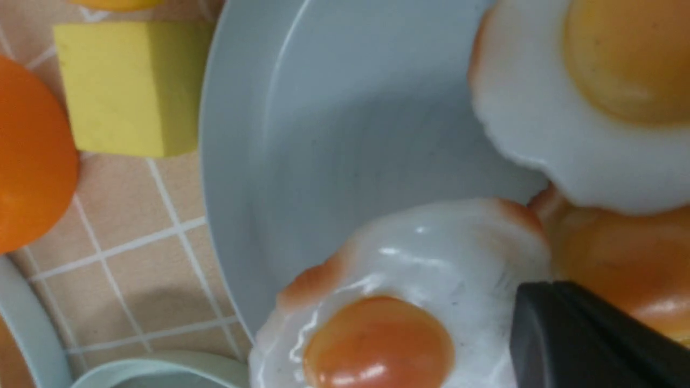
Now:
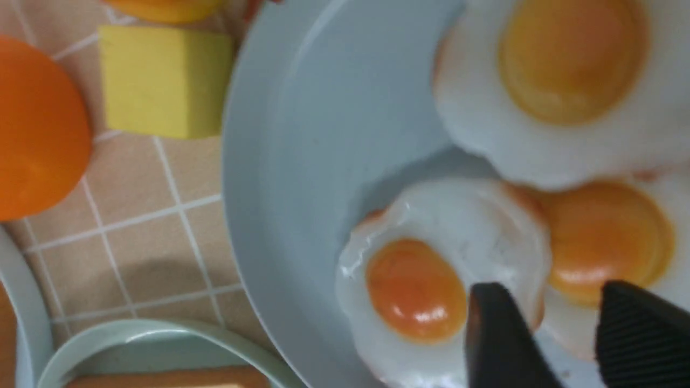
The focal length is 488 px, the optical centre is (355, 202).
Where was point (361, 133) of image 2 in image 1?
[381, 142]
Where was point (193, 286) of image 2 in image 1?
[203, 316]
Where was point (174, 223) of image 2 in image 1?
[174, 247]
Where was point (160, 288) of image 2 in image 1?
[167, 317]
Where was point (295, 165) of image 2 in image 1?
[303, 181]
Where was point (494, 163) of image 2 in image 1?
[556, 178]
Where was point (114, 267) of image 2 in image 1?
[119, 296]
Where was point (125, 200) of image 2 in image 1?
[121, 222]
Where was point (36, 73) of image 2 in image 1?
[4, 87]
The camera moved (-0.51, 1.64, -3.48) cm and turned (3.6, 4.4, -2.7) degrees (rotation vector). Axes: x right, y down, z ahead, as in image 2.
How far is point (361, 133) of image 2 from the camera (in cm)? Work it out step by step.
Match in image 1: (381, 142)
Lens distortion: small
Without the rotation = (381, 142) rotated by (-3.6, -4.4, 2.7) degrees = (346, 173)
Parallax in y = 173 - 133 = 40 px
Pixels from centre = 173 - 202 = -29 px
Depth = (focal length · move down - pixels from centre · move ahead) / parallax = (488 · 1.64 - (-29) · (-3.48)) / 40 = (800.32 - 100.92) / 40 = 699.4 / 40 = 17.5 cm
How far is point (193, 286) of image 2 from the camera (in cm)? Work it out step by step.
Match in image 1: (203, 316)
Lens distortion: small
Without the rotation = (203, 316) rotated by (-3.6, -4.4, 2.7) degrees = (152, 344)
Parallax in y = 344 - 286 = 58 px
Pixels from centre = 344 - 202 = 142 px
Depth = (focal length · move down - pixels from centre · move ahead) / parallax = (488 · 1.64 - 142 · (-3.48)) / 58 = (800.32 - (-494.16)) / 58 = 1294.48 / 58 = 22.3 cm
